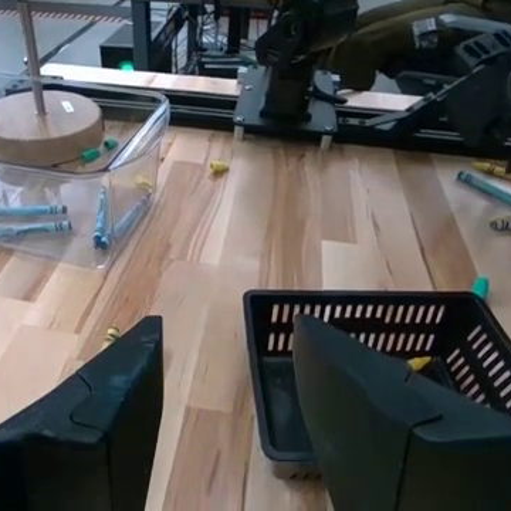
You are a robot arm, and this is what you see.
How far forward along the gripper's pointing direction does the basket near column 402, row 311 sit relative to the gripper's fingertips? Reply in plain English.
Looks like 0.179 metres.
In image terms, is the basket near column 402, row 311 left of the end effector? (yes/no)
no
